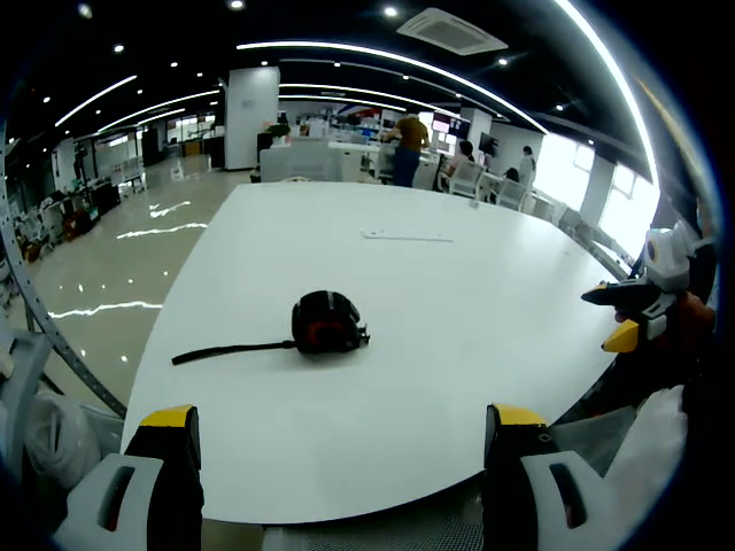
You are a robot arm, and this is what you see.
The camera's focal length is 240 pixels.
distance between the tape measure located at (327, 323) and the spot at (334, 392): 9 centimetres.
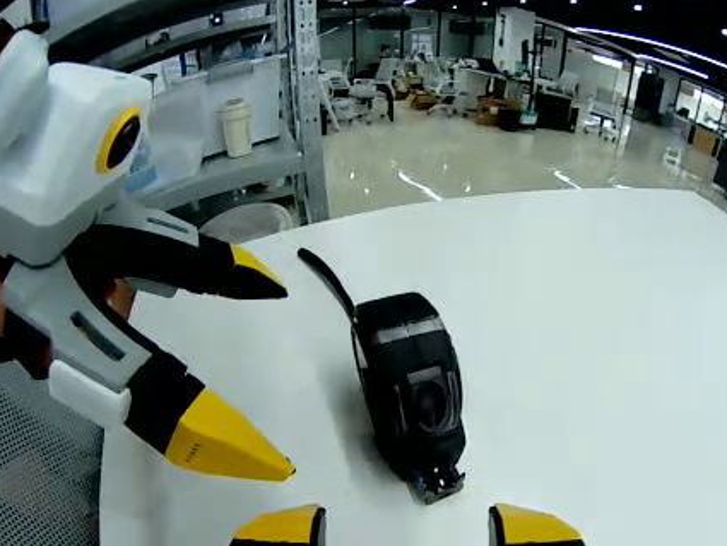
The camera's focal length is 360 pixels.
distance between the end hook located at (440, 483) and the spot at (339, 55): 629 centimetres.
